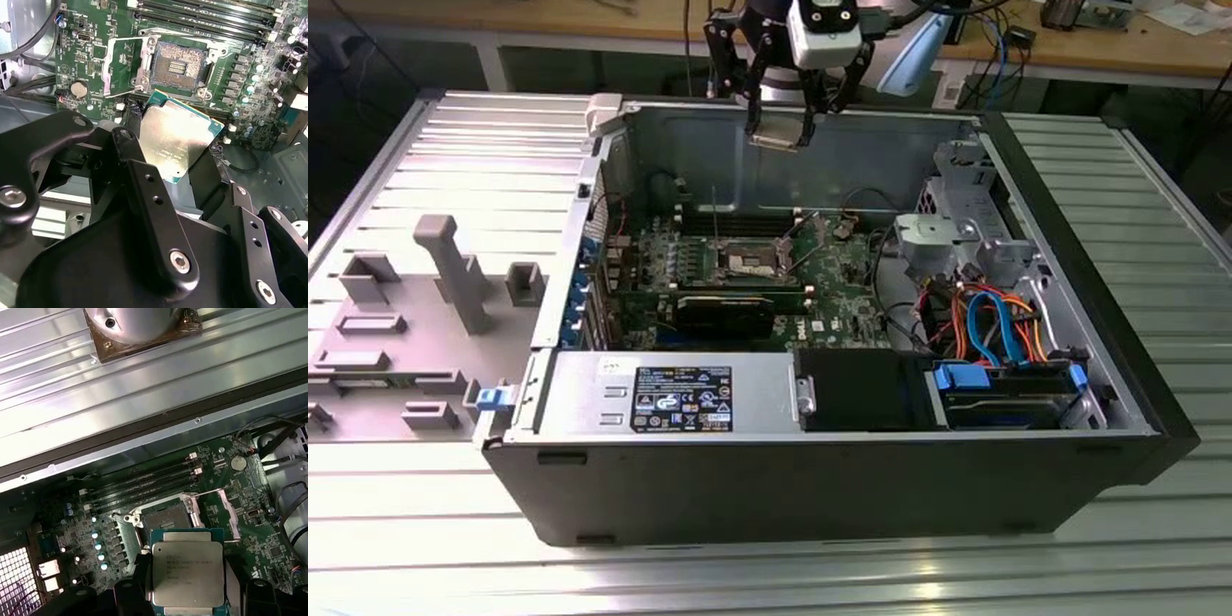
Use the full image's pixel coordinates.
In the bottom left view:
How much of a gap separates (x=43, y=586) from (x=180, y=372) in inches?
13.13

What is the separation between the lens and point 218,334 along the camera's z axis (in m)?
0.376

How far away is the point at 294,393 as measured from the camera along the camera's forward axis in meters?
0.183

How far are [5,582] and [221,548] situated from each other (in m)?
0.230

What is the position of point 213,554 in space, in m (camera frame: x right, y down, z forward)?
(0.035, 0.054, 0.145)

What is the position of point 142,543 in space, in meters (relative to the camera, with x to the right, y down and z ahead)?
(-0.014, 0.105, 0.327)

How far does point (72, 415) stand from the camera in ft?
1.256

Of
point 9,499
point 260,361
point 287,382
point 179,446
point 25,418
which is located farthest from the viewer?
point 25,418

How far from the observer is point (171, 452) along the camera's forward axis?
0.332 meters

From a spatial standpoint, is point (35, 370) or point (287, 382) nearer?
point (287, 382)

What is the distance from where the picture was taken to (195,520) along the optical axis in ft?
1.042

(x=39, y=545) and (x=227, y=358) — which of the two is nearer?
(x=39, y=545)

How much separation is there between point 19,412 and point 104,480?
0.173 meters

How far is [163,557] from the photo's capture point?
14.9 centimetres

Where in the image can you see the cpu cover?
(229, 511)

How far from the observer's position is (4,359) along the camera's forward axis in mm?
401

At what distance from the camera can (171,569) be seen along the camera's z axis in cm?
14.7

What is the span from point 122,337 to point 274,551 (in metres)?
0.357
